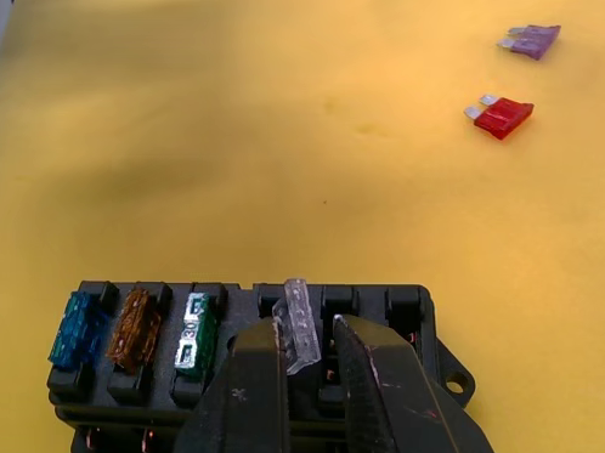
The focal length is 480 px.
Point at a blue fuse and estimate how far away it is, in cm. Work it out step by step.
Location: (77, 340)
Edge pixels: (67, 369), (92, 296)
Span in pixels = sqrt((92 - 67)^2 + (369 - 296)^2) = 77 px
Actual span ≈ 2.0 cm
Depth = focal length * actual span / span in pixels = 480 * 2.0 / 77 = 12.5 cm
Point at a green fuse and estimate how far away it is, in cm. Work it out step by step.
Location: (198, 334)
Edge pixels: (190, 377), (207, 294)
Span in pixels = sqrt((207 - 190)^2 + (377 - 294)^2) = 85 px
Actual span ≈ 2.1 cm
Depth = focal length * actual span / span in pixels = 480 * 2.1 / 85 = 11.9 cm
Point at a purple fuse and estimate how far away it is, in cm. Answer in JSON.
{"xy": [530, 41], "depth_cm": 19.3}
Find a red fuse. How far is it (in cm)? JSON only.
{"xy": [503, 115], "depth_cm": 17.3}
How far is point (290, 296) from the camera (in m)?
0.12
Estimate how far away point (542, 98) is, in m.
0.18
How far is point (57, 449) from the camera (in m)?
0.13
